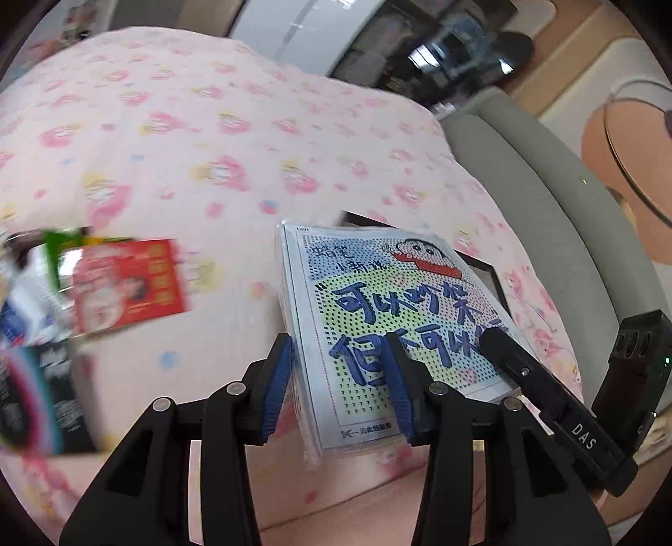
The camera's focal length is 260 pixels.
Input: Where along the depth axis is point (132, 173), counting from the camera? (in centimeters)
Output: 28.5 centimeters
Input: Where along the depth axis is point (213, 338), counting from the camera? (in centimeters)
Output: 25.4 centimeters
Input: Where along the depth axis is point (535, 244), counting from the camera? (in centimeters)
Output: 64.0 centimeters
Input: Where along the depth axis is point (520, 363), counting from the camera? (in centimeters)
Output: 11.0 centimeters
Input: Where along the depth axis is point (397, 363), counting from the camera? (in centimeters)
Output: 9.5 centimeters
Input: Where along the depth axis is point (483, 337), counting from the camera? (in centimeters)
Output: 13.6 centimeters
